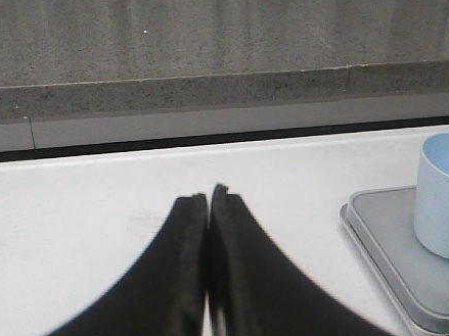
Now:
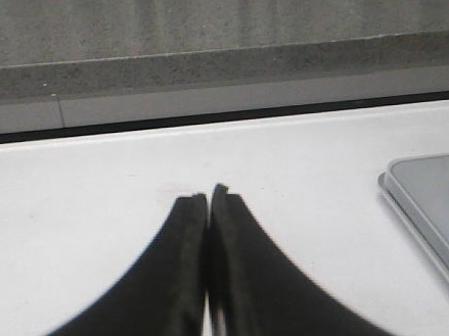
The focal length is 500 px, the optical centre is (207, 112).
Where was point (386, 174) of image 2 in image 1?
[347, 205]
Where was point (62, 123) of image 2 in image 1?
[33, 144]
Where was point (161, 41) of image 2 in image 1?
[134, 65]
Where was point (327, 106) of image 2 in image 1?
[296, 132]
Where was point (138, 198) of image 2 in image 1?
[108, 225]
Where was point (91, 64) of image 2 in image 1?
[64, 88]
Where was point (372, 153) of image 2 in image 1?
[337, 181]
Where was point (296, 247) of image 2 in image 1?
hidden
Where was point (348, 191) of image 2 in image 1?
[312, 220]
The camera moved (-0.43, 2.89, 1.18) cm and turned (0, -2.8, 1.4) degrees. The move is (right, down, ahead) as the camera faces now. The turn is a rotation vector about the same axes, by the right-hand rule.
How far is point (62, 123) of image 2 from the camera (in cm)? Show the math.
In image 1: (33, 144)
Lens distortion: small
With the camera's turn undone = (33, 144) rotated by (0, 2.8, -1.4) degrees = (61, 147)
Parallax in y = 147 − 123 = 24 px
Pixels from centre = 147 − 112 = 35 px
Depth = (focal length × move down − pixels from centre × move ahead) ÷ parallax = (500 × 2.89 − 35 × 1.18) ÷ 24 = (1445 − 41.3) ÷ 24 = 1403.7 ÷ 24 = 58.5 cm
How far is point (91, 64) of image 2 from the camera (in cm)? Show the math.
In image 1: (64, 88)
Lens distortion: small
With the camera's turn undone = (64, 88) rotated by (0, 2.8, -1.4) degrees = (90, 91)
Parallax in y = 91 − 64 = 27 px
Pixels from centre = 91 − 112 = -21 px
Depth = (focal length × move down − pixels from centre × move ahead) ÷ parallax = (500 × 2.89 − (-21) × 1.18) ÷ 27 = (1445 − (-24.78)) ÷ 27 = 1469.78 ÷ 27 = 54.4 cm
